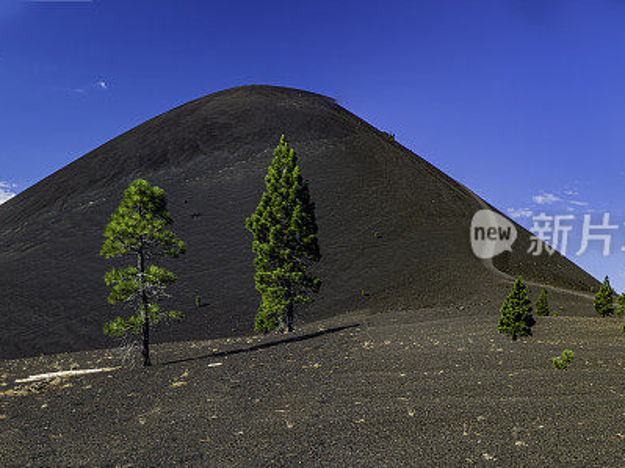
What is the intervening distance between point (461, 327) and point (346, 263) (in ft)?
151

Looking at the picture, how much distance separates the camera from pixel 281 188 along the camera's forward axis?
42.3m

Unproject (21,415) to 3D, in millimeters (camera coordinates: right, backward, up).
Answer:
(-8801, -17891, -5560)

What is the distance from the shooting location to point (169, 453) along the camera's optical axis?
12.9 metres

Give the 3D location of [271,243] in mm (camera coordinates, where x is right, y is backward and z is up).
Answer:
(-2731, -41308, -620)

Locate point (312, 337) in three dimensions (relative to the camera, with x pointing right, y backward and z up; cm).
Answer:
(-10, -3265, -527)

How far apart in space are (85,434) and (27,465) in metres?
2.78

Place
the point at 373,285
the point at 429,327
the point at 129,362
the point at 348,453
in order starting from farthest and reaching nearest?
the point at 373,285 → the point at 429,327 → the point at 129,362 → the point at 348,453

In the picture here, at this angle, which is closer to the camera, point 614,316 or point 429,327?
point 429,327

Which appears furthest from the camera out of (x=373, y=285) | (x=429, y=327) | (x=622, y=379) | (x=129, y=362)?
(x=373, y=285)

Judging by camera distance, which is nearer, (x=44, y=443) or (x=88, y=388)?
(x=44, y=443)

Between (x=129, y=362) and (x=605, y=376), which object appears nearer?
(x=605, y=376)

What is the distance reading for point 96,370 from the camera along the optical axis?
2644 centimetres

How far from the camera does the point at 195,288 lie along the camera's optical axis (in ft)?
253

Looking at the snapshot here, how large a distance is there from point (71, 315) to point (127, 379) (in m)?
53.4

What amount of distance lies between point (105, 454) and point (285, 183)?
30.8 metres

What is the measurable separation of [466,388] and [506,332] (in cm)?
1465

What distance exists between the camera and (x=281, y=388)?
778 inches

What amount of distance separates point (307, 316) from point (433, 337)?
3840 cm

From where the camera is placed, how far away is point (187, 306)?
72.2 meters

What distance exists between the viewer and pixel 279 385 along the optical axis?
800 inches

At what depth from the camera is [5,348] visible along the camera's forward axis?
213 ft

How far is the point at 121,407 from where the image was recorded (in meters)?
18.2
